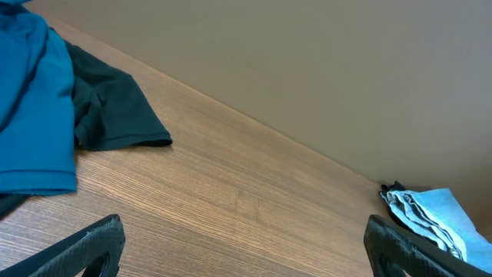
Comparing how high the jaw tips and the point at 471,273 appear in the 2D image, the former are higher.
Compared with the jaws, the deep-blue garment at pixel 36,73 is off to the left.
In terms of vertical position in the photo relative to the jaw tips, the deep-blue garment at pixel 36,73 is further up.
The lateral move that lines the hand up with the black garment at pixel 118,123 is 19 cm to the left.
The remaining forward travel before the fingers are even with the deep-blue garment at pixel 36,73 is 27 cm.
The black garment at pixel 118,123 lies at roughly 36 cm from the camera.
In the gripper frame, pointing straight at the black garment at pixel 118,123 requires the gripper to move down.
